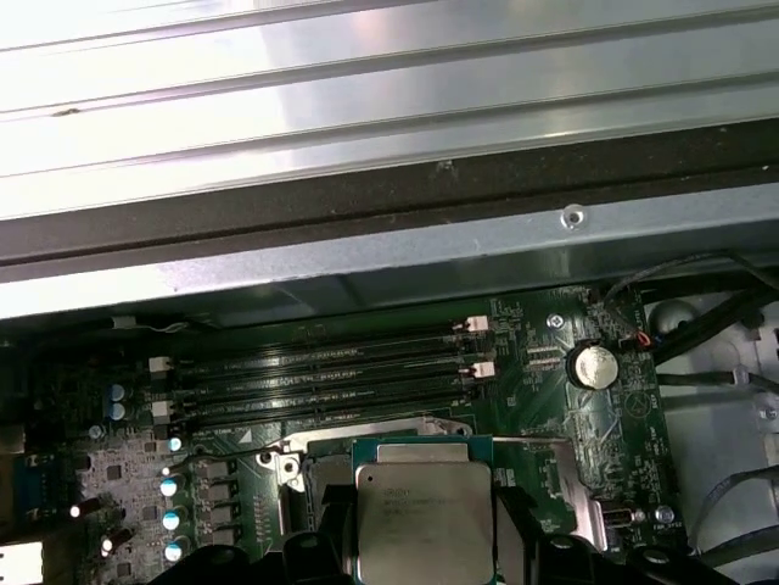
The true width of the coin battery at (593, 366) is 2.3 centimeters.
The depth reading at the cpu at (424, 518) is 14.6 centimeters.
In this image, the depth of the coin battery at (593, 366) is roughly 22.5 centimeters.
